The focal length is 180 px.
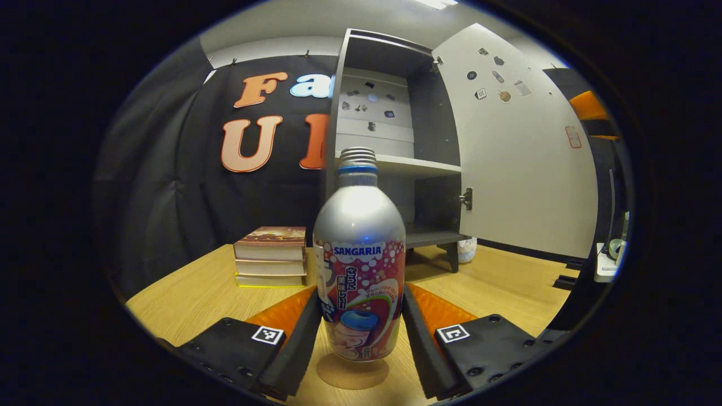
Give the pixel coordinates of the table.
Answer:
(186, 298)

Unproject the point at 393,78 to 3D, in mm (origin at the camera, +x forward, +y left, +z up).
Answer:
(667, -167, 712)

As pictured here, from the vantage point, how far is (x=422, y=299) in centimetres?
10.4

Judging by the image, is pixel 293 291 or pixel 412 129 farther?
pixel 412 129

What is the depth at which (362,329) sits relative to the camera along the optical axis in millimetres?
94

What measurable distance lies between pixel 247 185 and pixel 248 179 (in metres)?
0.032

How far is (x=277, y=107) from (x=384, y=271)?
3.092ft

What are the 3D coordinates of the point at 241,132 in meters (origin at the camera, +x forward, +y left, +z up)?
(0.665, 0.566, 0.400)

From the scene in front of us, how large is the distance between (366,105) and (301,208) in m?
0.566

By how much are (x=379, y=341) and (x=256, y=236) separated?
438mm

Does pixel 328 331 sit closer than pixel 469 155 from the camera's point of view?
Yes

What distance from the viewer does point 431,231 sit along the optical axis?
19.04 inches

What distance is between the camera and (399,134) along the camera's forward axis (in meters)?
0.666

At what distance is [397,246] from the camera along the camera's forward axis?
102 millimetres

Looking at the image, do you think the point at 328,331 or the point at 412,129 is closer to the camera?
the point at 328,331

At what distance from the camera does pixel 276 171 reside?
71.1cm

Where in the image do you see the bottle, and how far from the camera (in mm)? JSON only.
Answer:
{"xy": [359, 265], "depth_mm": 94}

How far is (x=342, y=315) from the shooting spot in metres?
0.096

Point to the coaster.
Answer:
(352,371)

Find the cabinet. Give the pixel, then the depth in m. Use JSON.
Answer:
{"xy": [389, 140], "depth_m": 0.657}

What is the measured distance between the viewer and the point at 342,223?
9.8 cm
